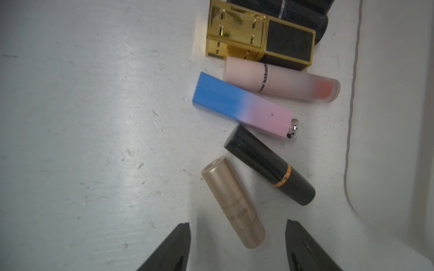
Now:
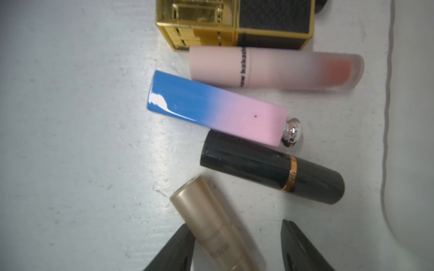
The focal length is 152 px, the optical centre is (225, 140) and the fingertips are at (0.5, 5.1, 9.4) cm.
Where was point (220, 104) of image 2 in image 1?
[247, 103]
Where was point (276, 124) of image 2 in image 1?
[285, 122]
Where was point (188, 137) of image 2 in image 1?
[213, 127]
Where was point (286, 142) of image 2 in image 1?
[289, 135]
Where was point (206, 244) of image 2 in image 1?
[228, 209]
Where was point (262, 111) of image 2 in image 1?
[277, 112]
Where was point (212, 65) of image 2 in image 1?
[242, 73]
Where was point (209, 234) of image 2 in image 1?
[232, 202]
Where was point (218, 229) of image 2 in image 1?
[238, 199]
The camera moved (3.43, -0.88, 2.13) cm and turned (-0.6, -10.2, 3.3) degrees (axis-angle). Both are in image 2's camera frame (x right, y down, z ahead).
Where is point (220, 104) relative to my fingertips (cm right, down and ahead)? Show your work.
Same point in image 1: (247, 103)
Lens distortion: small
Without the rotation = (247, 103) rotated by (0.6, 10.2, -3.3) degrees = (273, 98)
Disparity in x = 273 - 220 = 53 px
Pixels from centre = 273 - 225 = 48 px
Depth = (focal length × move right - pixels from centre × move ahead) / disparity = (152 × 3.43 - 48 × 2.13) / 53 = (521.36 - 102.24) / 53 = 419.12 / 53 = 7.9 cm
Right of the camera = (x - centre x) × depth / focal length = (220 - 225) × 7.9 / 152 = -0.3 cm
Down from the camera = (y - centre y) × depth / focal length = (104 - 140) × 7.9 / 152 = -1.9 cm
Offset = (right, down, depth) - fingertips = (-0.3, -1.9, 7.9) - (0.5, 5.1, 9.4) = (-0.8, -7.0, -1.5) cm
Would closing now pinch that exact spot? no
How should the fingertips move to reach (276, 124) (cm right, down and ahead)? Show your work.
Same point in image 1: (285, 122)
Lens distortion: small
Without the rotation = (285, 122) rotated by (0.6, 10.2, -3.3) degrees = (318, 114)
Disparity in x = 318 - 276 = 42 px
Pixels from centre = 318 - 225 = 93 px
Depth = (focal length × move right - pixels from centre × move ahead) / disparity = (152 × 3.43 - 93 × 2.13) / 42 = (521.36 - 198.09) / 42 = 323.27 / 42 = 7.7 cm
Right of the camera = (x - centre x) × depth / focal length = (276 - 225) × 7.7 / 152 = 2.6 cm
Down from the camera = (y - centre y) × depth / focal length = (124 - 140) × 7.7 / 152 = -0.8 cm
Offset = (right, down, depth) - fingertips = (2.6, -0.8, 7.7) - (0.5, 5.1, 9.4) = (2.1, -5.9, -1.7) cm
Would closing now pinch that exact spot? no
